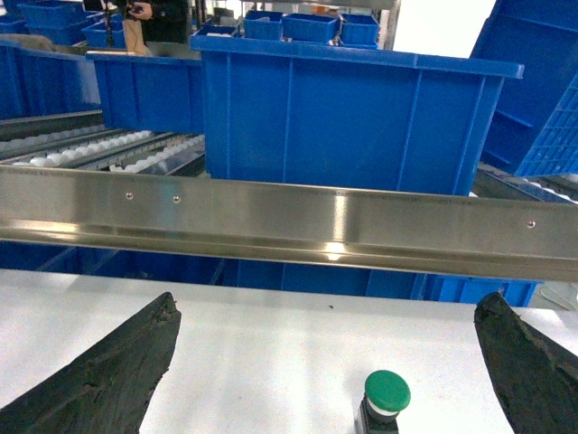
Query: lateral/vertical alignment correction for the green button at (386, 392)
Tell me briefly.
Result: Translate 0.063m right and 0.194m down.
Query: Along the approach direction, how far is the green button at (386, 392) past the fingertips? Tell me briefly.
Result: About 0.109m, forward only.
